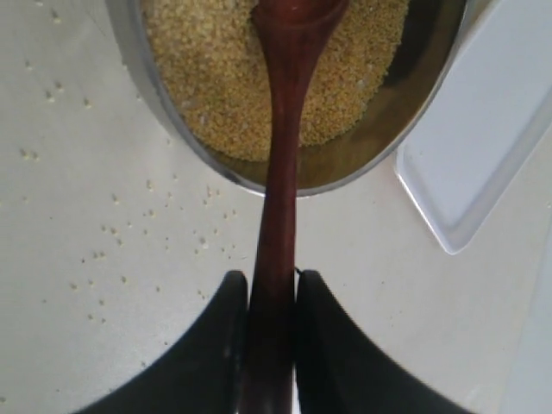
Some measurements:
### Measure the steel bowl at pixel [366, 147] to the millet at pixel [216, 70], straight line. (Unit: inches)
Somewhere around 2.9 inches.

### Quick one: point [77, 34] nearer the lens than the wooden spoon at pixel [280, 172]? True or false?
false

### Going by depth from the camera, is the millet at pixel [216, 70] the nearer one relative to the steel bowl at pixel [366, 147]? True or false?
true

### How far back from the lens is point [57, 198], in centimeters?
Roughly 16.3 centimeters.

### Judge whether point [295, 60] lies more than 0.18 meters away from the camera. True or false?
false

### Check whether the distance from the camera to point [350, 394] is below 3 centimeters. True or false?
false

